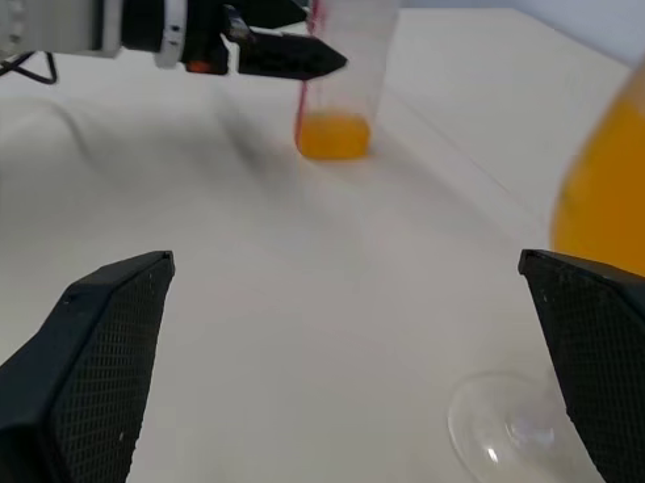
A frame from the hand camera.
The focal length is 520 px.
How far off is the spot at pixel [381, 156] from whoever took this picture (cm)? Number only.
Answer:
41.5
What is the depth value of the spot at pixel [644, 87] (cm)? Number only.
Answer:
14.8
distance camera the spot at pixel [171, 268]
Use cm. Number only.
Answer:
10.3
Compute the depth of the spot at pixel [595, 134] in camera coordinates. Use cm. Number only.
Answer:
16.2
